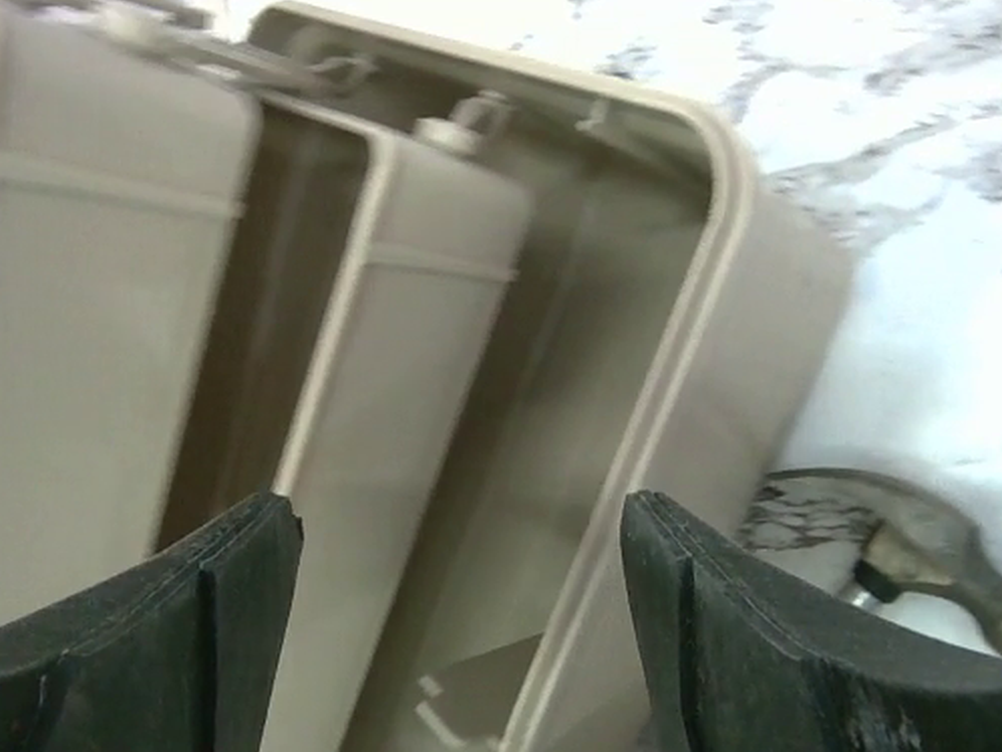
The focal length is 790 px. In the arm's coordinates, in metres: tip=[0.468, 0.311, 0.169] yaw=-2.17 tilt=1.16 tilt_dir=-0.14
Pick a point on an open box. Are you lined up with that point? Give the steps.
Open box: pixel (697, 304)
Spot straight below the gripper: (796, 497)
Gap right in the image ≈ 0.031 m (measured parallel to the ground, though from here the point appears left of the landing spot)
Gap up in the image ≈ 0.040 m
Image right, in the arm's axes = (cos(yaw), sin(yaw)) = (cos(-2.17), sin(-2.17)) = (-0.564, -0.826)
Image up, in the arm's axes = (-sin(yaw), cos(yaw)) = (0.826, -0.564)
Move = gap right × image right + gap up × image up = 0.031 × (-0.564, -0.826) + 0.040 × (0.826, -0.564) = (0.016, -0.048) m
Goal = tip + move = (0.468, 0.311) + (0.016, -0.048) = (0.484, 0.263) m
Distance to move = √(0.016² + (-0.048)²) = 0.051 m
Lined up (within 0.02 m)? 0.051 ≥ 0.02, so no
